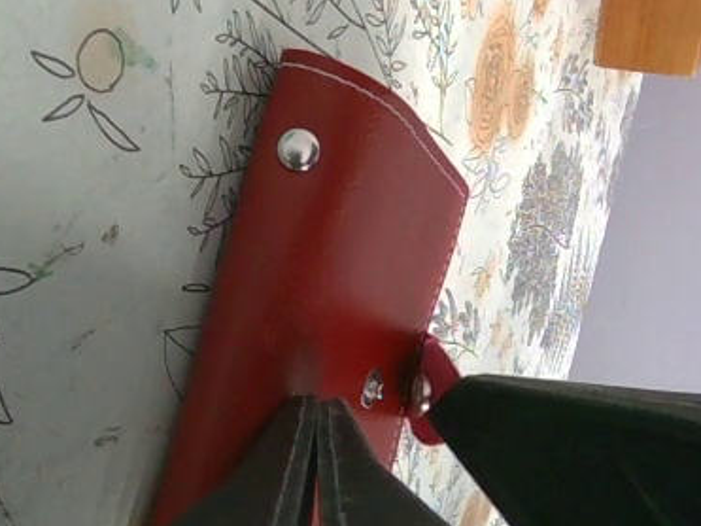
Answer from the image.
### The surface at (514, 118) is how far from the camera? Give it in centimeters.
Around 29.9cm.

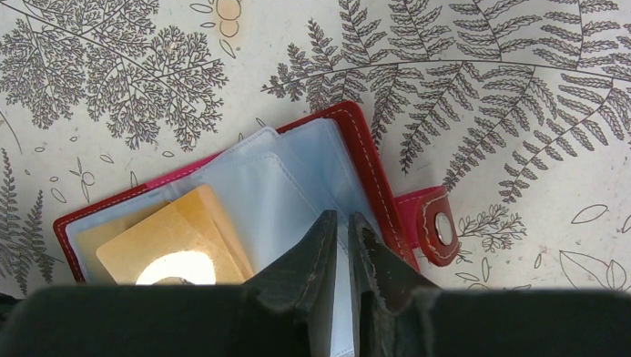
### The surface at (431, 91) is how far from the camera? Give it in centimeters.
Around 14.2cm.

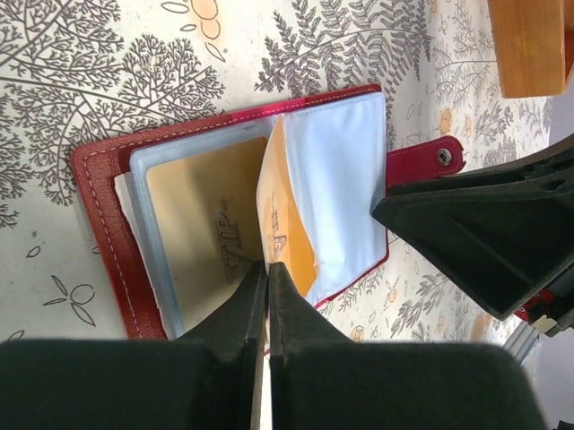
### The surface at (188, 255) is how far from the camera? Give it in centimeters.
Around 13.1cm.

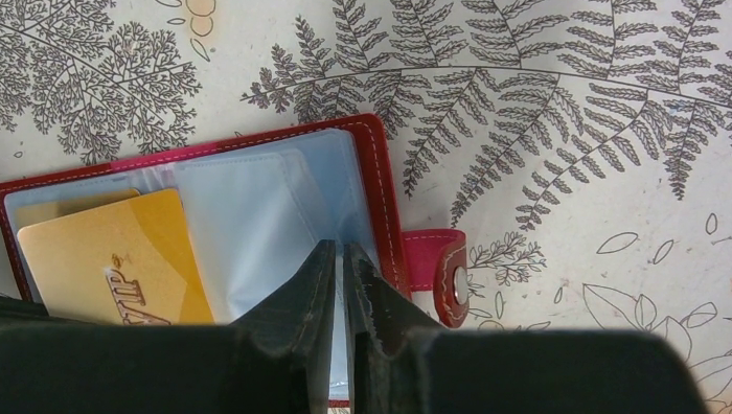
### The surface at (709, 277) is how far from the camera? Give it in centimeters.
Around 14.5cm.

